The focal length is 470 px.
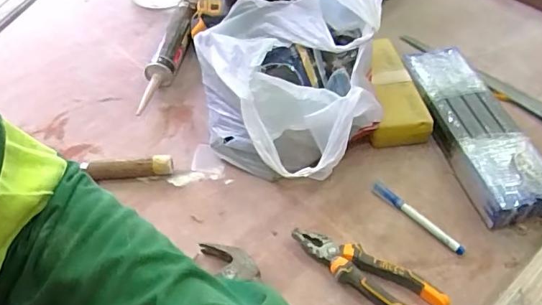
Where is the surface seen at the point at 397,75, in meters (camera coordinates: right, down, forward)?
(0.207, -0.126, 0.774)

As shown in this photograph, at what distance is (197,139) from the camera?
741 millimetres

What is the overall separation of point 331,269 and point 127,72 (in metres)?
0.529

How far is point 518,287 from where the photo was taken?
525mm

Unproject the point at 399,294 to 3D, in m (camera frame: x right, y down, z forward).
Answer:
(0.150, 0.167, 0.561)

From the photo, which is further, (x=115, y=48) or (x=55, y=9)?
(x=55, y=9)

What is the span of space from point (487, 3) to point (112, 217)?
3.291ft

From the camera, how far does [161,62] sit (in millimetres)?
802

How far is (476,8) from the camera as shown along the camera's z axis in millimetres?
1027

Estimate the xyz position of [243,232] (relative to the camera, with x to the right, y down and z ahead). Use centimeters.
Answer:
(-3.7, 10.6, 63.2)

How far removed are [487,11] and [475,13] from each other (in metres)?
0.029

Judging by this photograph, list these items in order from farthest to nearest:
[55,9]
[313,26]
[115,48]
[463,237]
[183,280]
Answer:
[55,9] > [115,48] > [313,26] > [463,237] > [183,280]

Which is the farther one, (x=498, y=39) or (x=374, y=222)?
(x=498, y=39)

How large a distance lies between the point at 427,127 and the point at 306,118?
0.203 metres

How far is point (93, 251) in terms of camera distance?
30.6 centimetres

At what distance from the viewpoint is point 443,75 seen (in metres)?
0.761

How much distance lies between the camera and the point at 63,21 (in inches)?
39.17

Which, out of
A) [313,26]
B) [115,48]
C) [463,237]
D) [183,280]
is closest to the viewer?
[183,280]

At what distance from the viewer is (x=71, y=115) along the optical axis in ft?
2.574

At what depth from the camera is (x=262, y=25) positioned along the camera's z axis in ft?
2.468

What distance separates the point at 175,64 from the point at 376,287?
0.487m

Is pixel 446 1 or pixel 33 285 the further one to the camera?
pixel 446 1

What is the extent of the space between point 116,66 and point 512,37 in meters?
0.785
